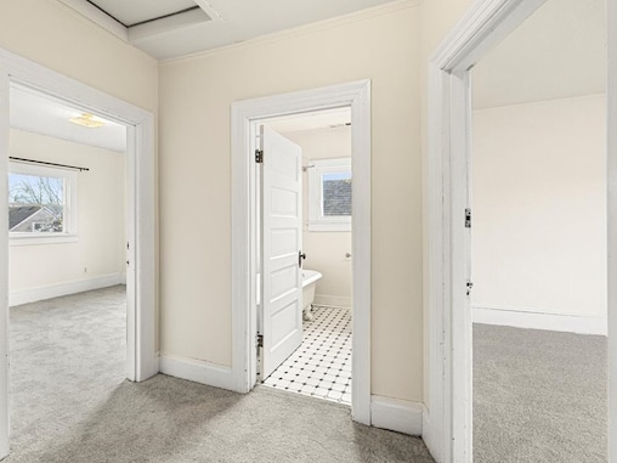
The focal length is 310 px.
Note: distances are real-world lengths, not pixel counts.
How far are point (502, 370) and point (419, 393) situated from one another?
3.88ft

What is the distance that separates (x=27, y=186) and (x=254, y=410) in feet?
16.8

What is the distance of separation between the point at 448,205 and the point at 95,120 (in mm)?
4052

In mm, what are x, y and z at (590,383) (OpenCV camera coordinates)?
(2040, 1091, 2256)

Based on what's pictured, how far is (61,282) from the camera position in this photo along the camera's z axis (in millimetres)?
5107

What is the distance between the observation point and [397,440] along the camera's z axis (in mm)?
1704

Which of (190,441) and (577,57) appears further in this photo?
(577,57)

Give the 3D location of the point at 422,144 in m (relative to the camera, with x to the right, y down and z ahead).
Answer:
(0.62, -0.48, 1.65)

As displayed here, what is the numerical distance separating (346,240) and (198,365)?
2.58 metres

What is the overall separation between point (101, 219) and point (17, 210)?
1.25 metres

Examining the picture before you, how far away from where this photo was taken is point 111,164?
19.4 feet

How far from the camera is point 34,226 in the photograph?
4.84 meters

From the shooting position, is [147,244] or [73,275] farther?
[73,275]

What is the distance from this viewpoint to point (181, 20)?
1966 millimetres

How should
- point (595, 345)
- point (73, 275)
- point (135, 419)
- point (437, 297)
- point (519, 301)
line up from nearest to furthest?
point (437, 297) < point (135, 419) < point (595, 345) < point (519, 301) < point (73, 275)

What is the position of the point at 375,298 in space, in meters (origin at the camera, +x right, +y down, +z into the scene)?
(0.40, 0.39, 1.82)

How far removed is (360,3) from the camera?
1.73 meters

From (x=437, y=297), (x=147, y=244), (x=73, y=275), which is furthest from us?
(x=73, y=275)

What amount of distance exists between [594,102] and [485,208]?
150 cm

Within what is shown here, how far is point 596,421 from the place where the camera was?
185 cm

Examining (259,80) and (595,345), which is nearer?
(259,80)

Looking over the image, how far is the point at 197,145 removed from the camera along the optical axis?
7.47 feet

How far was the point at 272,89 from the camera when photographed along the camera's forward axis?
205cm
